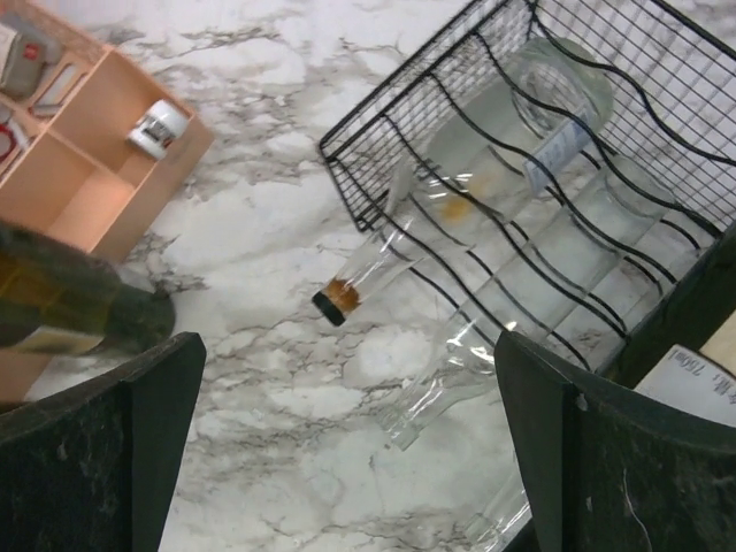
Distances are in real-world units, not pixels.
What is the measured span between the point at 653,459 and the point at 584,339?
0.337 meters

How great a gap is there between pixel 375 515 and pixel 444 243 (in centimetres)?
21.8

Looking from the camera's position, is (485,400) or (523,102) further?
(485,400)

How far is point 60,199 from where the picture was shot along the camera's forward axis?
428 mm

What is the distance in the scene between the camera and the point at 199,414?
0.408 m

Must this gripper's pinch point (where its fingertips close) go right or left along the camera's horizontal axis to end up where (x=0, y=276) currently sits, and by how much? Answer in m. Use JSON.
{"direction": "left", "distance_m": 0.184}

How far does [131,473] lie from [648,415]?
0.100 meters

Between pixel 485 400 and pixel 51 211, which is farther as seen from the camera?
pixel 51 211

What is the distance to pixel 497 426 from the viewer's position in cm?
37.7

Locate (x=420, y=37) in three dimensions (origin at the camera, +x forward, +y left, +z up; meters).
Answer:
(0.463, -0.048, 0.222)

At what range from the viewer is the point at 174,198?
45.6 centimetres

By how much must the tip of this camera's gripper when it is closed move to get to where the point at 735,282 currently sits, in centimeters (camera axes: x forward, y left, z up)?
(7.2, -16.9, 1.7)

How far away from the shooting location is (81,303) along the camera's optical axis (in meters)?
0.310

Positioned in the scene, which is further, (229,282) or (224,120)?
(224,120)

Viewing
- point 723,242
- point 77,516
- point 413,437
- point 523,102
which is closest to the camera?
point 77,516

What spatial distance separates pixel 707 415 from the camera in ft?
0.654

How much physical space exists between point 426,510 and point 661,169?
32.7 centimetres

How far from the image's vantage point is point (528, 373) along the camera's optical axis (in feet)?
0.395

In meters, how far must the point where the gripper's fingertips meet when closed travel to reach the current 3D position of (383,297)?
0.262

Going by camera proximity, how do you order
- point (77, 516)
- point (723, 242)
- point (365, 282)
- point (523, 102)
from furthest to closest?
point (365, 282) > point (523, 102) > point (723, 242) > point (77, 516)

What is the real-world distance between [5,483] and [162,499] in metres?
0.057

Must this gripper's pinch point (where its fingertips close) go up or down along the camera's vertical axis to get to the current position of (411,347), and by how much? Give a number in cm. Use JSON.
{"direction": "down", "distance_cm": 3.7}

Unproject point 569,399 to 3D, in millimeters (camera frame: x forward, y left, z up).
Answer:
(97, -39, -24)

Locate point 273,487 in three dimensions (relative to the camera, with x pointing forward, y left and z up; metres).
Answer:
(0.388, 0.074, -0.165)

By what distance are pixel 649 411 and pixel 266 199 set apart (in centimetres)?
39.6

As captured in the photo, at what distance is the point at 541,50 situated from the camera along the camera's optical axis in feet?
1.130

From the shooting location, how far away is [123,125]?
0.441 meters
